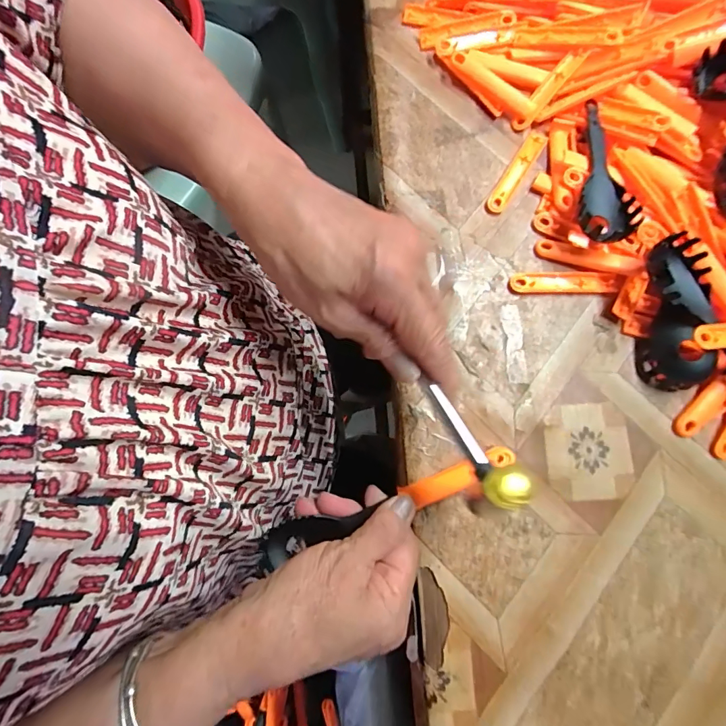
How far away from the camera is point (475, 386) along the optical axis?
0.945 feet

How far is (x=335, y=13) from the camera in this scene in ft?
2.705

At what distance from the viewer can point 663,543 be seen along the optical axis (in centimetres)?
26.9

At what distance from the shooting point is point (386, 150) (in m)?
0.325

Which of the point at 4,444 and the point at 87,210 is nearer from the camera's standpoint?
the point at 4,444

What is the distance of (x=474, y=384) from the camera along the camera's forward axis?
28.8 centimetres

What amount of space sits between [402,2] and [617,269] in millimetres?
281

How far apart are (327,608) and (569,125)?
37.0cm

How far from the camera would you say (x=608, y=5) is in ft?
1.040

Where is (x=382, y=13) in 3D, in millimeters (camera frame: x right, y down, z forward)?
(17, -291, 349)

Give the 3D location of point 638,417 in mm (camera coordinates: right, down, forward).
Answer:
(189, 38, 287)

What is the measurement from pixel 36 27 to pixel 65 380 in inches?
7.83

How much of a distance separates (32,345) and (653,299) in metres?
0.359

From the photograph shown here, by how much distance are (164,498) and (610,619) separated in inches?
10.69

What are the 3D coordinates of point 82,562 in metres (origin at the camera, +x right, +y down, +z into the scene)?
(-0.110, 0.078, 0.164)

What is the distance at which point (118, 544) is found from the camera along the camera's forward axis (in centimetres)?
17.4

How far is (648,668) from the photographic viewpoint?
255 millimetres

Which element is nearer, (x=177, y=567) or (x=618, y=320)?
(x=177, y=567)

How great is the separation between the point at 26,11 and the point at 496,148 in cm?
29.9

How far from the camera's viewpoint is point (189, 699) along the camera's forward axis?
201 millimetres

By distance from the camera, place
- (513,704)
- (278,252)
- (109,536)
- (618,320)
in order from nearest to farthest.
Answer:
(109,536), (278,252), (513,704), (618,320)

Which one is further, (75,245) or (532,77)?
(532,77)

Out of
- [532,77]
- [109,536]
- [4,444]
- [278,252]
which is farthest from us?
[532,77]
